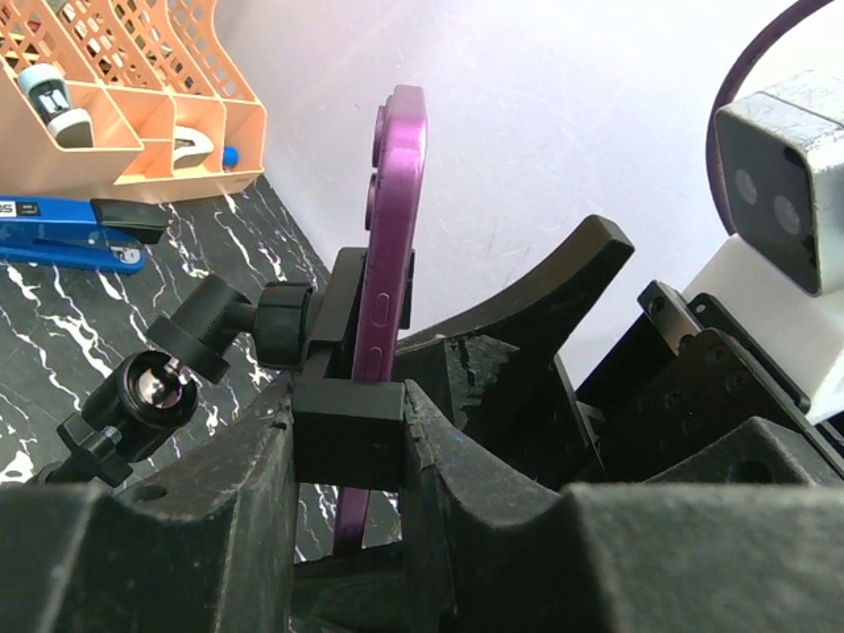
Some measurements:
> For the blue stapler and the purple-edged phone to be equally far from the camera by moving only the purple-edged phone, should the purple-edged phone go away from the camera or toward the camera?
Away from the camera.
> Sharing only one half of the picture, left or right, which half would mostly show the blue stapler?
Left.
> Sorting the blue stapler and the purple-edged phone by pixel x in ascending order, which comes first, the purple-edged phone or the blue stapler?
The blue stapler.
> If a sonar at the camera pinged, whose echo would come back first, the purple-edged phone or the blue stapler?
The purple-edged phone.
